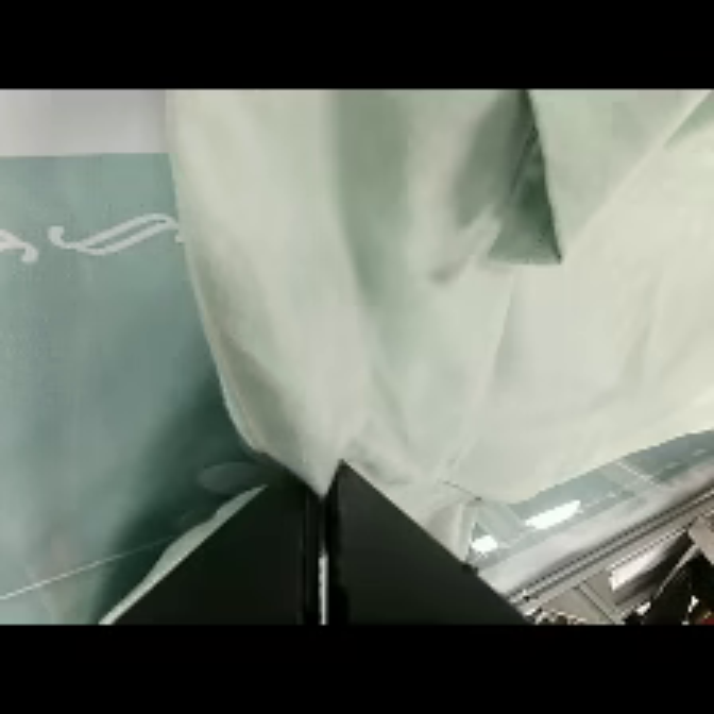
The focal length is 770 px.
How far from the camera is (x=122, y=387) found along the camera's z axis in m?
0.206

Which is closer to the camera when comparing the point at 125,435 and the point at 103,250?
the point at 103,250

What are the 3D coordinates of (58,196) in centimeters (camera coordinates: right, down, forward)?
(-5.9, -3.7, 16.4)

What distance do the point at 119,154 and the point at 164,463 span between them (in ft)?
0.332

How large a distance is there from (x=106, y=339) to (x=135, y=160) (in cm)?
4.8

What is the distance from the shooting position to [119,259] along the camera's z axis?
0.182 m

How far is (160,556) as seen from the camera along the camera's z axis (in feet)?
0.857

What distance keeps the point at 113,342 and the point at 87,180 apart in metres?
0.045

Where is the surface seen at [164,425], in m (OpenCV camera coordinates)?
(-0.049, 0.016, 0.223)

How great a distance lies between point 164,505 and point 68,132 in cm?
12.8

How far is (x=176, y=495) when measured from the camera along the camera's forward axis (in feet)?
0.807

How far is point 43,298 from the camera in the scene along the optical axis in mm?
177

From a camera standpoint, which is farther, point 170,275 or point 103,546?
point 103,546

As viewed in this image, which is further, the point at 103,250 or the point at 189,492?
the point at 189,492

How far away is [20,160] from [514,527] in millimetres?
351

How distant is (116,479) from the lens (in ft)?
0.742

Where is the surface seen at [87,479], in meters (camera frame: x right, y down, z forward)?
(-0.070, 0.032, 0.219)

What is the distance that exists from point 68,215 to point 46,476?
0.257 ft

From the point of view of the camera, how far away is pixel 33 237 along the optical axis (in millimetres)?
167

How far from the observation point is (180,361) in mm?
212

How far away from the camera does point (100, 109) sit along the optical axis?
0.158 meters
